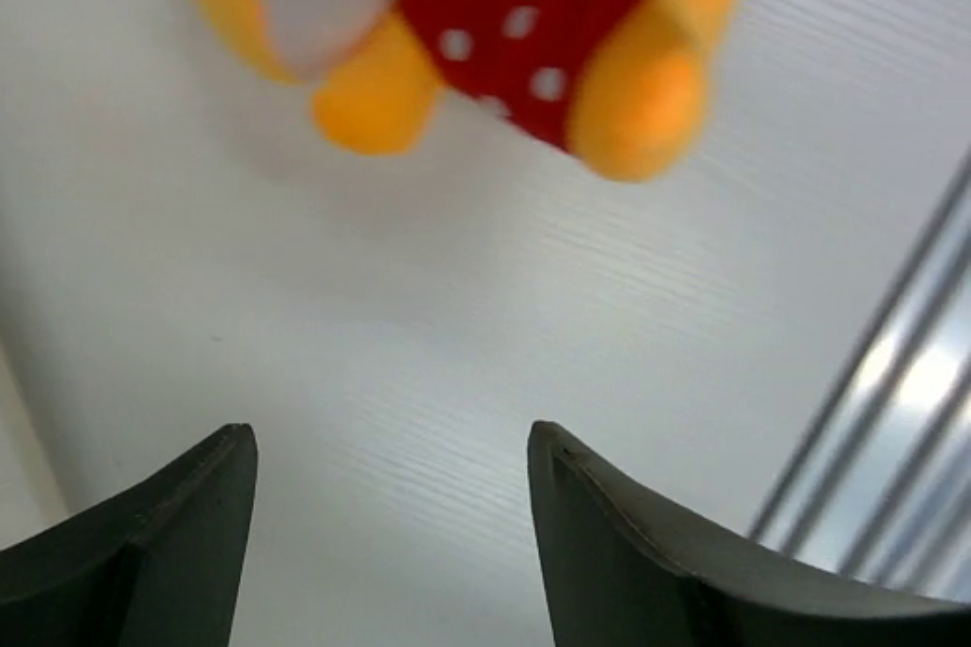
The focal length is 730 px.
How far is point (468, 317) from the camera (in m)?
0.336
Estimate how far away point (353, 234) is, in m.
0.332
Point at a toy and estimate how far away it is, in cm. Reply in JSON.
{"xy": [517, 4], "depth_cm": 18.1}
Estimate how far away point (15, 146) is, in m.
0.337
